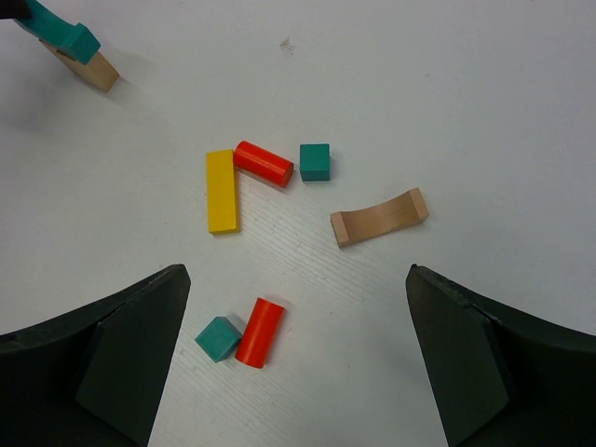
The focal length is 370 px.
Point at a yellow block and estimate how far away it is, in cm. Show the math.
Location: (222, 186)
Opposite edges: (219, 151), (224, 233)
Size in pixels = √((224 - 219)² + (233 - 151)²) = 82 px
Real size ≈ 7.6 cm
Distance from the camera = focal length × real size / size in pixels = 370 × 7.6 / 82 = 34.3 cm
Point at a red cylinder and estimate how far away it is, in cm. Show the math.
Location: (265, 317)
Opposite edges: (248, 364), (271, 303)
Size in pixels = √((271 - 248)² + (364 - 303)²) = 65 px
Real size ≈ 4.8 cm
Distance from the camera = focal length × real size / size in pixels = 370 × 4.8 / 65 = 27.3 cm
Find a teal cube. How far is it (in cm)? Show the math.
Location: (220, 337)
Opposite edges: (206, 352), (233, 325)
Size in pixels = √((233 - 206)² + (352 - 325)²) = 38 px
Real size ≈ 2.8 cm
Distance from the camera = focal length × real size / size in pixels = 370 × 2.8 / 38 = 27.3 cm
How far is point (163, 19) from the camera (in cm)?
39.1
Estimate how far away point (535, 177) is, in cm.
30.8
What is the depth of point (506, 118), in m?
0.32
